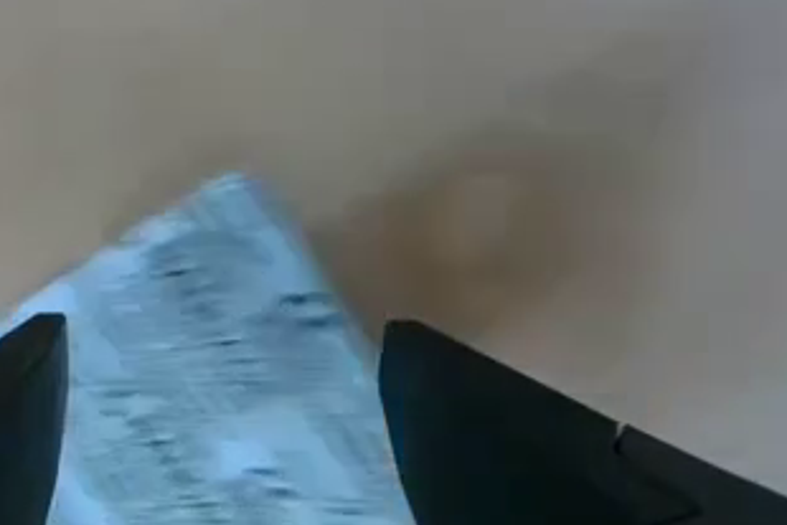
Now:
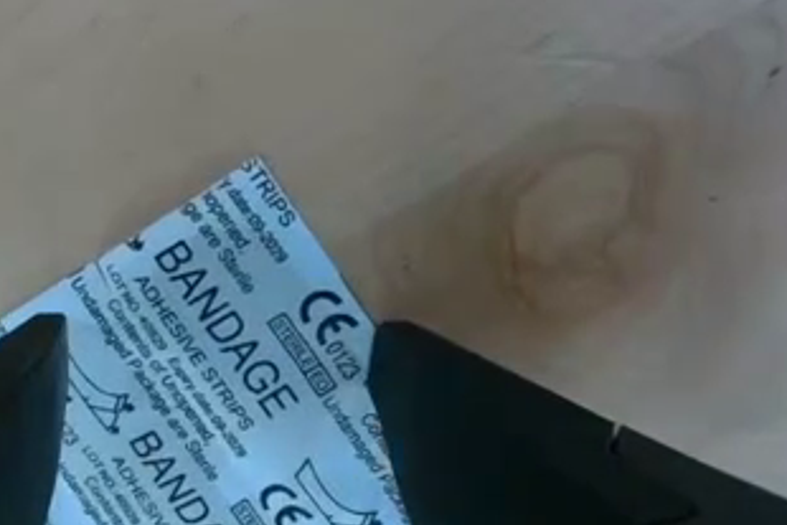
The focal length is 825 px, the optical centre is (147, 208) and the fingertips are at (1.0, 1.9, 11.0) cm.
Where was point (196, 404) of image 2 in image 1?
[188, 391]
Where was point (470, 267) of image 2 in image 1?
[424, 259]
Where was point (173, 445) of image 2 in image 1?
[167, 428]
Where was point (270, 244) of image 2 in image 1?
[253, 244]
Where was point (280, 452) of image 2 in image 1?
[269, 437]
